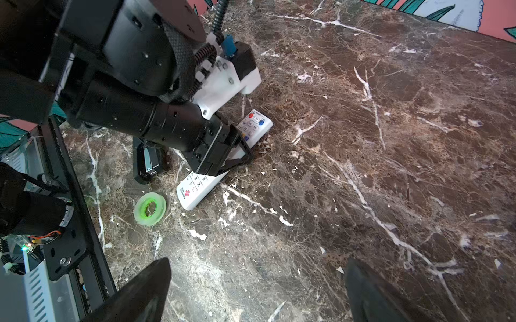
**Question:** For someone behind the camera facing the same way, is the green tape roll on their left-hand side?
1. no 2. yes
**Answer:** 2

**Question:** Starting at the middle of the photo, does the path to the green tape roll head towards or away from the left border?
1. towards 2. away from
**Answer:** 1

